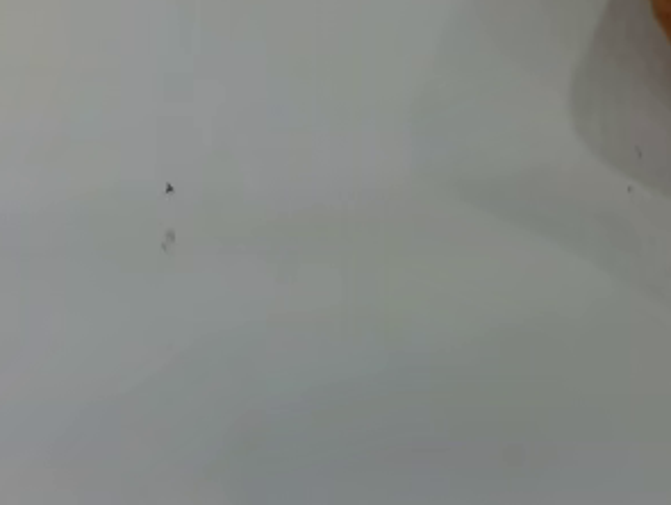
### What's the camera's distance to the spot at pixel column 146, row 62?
54.3 cm

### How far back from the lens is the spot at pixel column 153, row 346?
48.0 cm

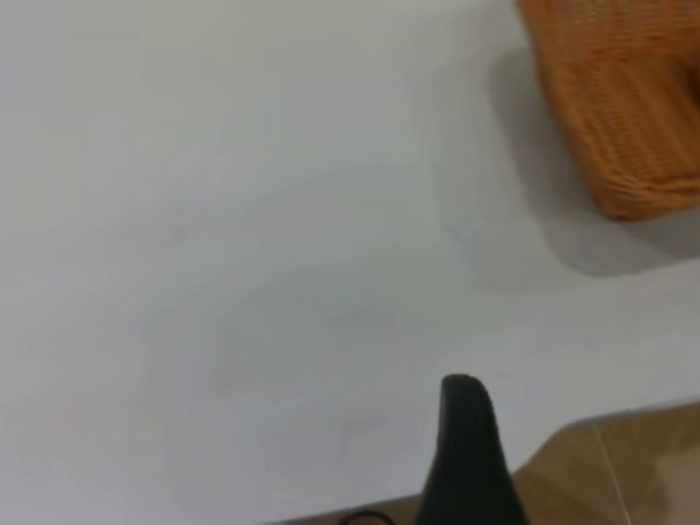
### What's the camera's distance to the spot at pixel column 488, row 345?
43.6 cm

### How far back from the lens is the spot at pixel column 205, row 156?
51.3 cm

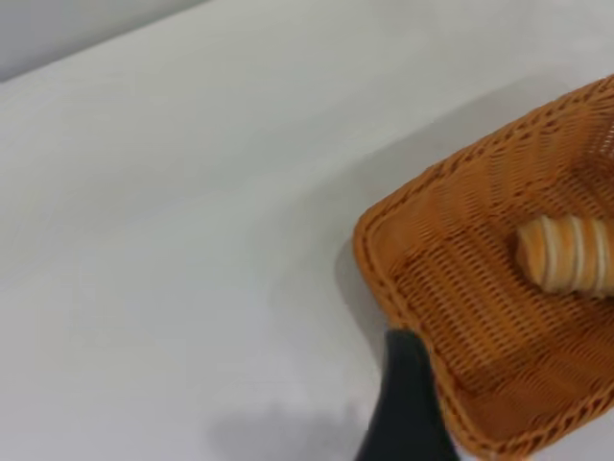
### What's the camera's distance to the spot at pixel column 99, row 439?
47.3 cm

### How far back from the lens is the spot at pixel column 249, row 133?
55.9 cm

